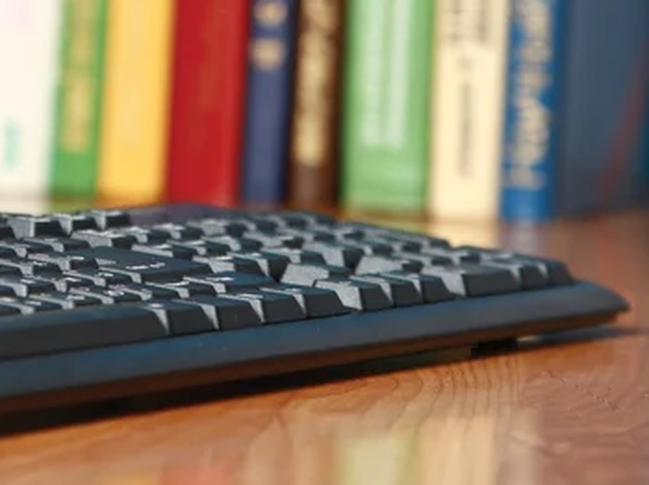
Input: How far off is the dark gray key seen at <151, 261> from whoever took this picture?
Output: 94.0 cm
